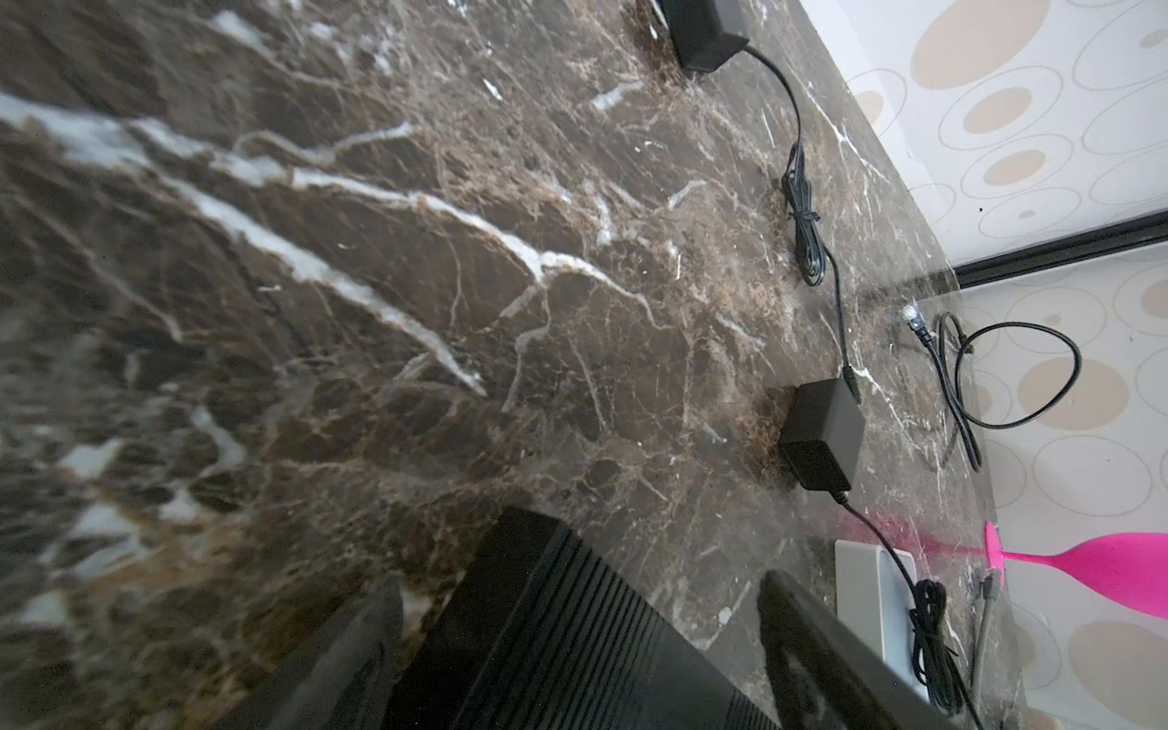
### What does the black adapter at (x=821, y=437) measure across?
Close to 4.3 centimeters.

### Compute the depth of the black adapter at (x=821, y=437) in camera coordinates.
The depth is 20.8 centimeters.

